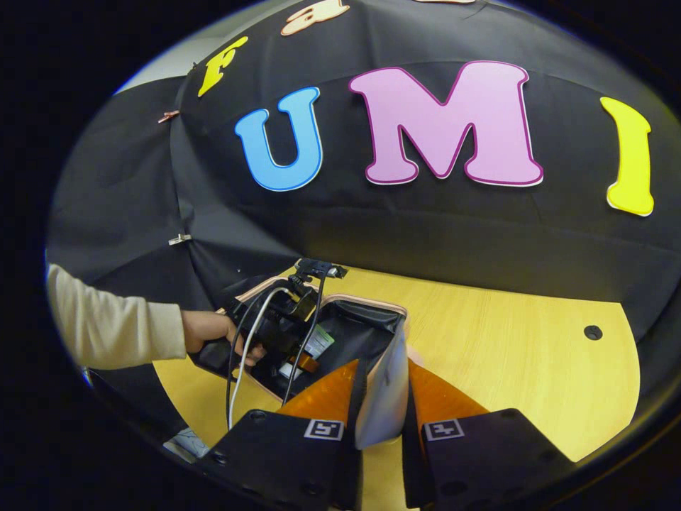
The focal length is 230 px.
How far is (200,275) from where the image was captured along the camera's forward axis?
2.966 feet

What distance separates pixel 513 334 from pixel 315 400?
18.73 inches

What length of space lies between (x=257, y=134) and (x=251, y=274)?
0.607 metres

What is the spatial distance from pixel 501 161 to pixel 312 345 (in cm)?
54.8

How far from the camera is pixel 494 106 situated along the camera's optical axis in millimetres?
249

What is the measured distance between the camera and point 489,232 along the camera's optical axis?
405 mm

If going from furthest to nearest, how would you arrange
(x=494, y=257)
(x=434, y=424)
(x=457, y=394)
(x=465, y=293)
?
(x=465, y=293)
(x=494, y=257)
(x=457, y=394)
(x=434, y=424)

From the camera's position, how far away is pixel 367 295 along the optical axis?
0.610 meters

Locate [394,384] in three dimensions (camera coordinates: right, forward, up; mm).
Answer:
(24, 96, -74)

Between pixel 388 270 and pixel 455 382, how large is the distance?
0.413m

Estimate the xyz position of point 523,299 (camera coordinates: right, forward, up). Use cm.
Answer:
(46.1, 43.4, -12.7)

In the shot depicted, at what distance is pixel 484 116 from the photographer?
27.3cm

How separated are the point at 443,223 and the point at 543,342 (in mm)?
381

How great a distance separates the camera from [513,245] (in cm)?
38.5

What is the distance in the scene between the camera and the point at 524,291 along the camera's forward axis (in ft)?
1.418

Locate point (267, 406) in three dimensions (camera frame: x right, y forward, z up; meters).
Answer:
(-0.154, 0.325, -0.316)

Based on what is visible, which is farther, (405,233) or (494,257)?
(405,233)

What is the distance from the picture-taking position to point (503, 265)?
43.0 centimetres

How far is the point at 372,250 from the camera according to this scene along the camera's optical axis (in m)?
0.633

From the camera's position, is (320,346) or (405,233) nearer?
(320,346)

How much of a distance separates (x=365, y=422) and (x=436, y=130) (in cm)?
46.9

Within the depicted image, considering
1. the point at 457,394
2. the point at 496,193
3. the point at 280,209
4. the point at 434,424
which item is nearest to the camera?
the point at 434,424

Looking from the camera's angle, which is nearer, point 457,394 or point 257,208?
point 457,394
